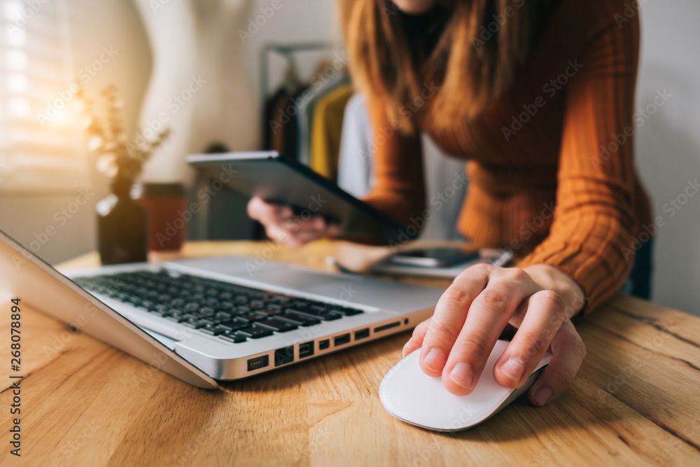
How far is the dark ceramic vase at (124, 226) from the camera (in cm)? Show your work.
Edges: (120, 177), (123, 263)
Real size ~ 17.6 cm
Size in pixels = sqrt((123 - 120)**2 + (263 - 177)**2) = 86 px
Focal length ~ 430 px
Depth = focal length * real size / size in pixels = 430 * 17.6 / 86 = 88.0 cm
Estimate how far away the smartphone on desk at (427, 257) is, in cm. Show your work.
Edges: (388, 258), (476, 257)
Real size ~ 17.3 cm
Size in pixels = sqrt((476 - 388)**2 + (258 - 257)**2) = 88 px
Depth = focal length * real size / size in pixels = 430 * 17.3 / 88 = 84.5 cm
